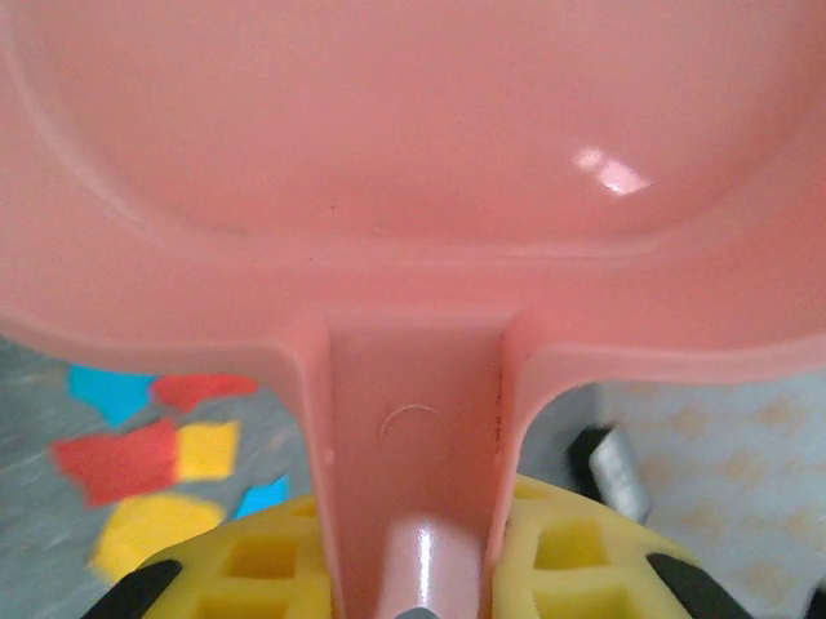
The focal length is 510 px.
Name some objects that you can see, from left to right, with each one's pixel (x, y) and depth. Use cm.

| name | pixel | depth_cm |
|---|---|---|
| red paper piece | [109, 467] | 33.8 |
| blue paper piece | [116, 396] | 35.1 |
| yellow paper piece | [140, 528] | 34.2 |
| red paper piece | [183, 392] | 38.1 |
| yellow paper piece | [205, 450] | 38.2 |
| blue paper piece | [258, 498] | 40.1 |
| black and silver object | [602, 461] | 70.0 |

